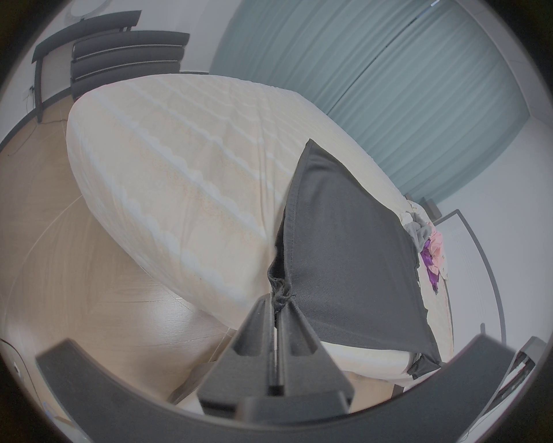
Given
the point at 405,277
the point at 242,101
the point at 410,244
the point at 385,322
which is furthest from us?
the point at 410,244

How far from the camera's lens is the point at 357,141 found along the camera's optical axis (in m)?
1.342

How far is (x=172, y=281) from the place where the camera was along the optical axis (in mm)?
155

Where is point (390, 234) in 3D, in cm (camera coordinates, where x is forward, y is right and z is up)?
(38.6, 35.2, -3.9)

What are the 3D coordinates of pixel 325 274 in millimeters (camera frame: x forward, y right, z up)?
(190, 68, -72)

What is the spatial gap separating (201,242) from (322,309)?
6.18 inches

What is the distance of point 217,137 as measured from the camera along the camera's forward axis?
8.61 inches

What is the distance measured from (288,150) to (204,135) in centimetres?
18.3

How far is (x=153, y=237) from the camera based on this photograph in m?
0.129

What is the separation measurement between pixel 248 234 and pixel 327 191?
0.207 metres

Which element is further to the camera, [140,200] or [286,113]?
[286,113]

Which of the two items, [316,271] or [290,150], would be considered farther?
[290,150]

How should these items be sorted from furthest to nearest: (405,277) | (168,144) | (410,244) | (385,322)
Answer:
1. (410,244)
2. (405,277)
3. (385,322)
4. (168,144)

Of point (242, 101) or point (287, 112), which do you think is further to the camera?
point (287, 112)

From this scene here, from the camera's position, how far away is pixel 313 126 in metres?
0.578

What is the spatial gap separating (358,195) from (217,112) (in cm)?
40.2

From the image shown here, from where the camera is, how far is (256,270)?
154mm

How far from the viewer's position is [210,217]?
15.5cm

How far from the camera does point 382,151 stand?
128.3 centimetres

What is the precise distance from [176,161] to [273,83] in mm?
1852

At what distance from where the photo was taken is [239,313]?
0.512 feet

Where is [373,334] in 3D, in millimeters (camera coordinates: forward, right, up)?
(184, 165, -188)

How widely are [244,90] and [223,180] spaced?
49.6cm
